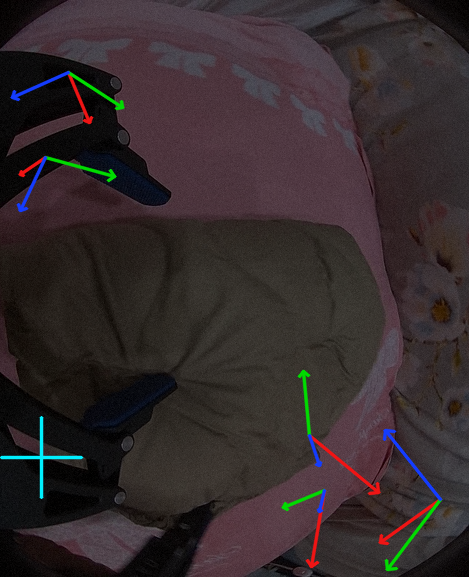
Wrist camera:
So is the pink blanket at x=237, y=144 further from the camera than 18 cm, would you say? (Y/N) Y
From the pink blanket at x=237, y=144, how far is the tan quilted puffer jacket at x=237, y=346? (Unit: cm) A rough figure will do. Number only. 24
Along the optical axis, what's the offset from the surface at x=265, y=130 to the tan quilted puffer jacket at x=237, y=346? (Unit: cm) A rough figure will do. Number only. -15
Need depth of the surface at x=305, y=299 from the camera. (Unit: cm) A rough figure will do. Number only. 15
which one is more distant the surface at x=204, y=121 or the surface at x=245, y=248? surface at x=204, y=121
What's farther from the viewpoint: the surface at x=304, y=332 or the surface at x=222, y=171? surface at x=222, y=171
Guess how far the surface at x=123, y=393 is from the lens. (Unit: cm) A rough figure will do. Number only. 8
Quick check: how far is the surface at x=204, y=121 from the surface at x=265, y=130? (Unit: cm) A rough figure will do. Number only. 11
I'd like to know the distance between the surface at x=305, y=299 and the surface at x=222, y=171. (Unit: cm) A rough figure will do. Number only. 17
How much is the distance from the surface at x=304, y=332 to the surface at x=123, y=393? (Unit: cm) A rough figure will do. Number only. 12
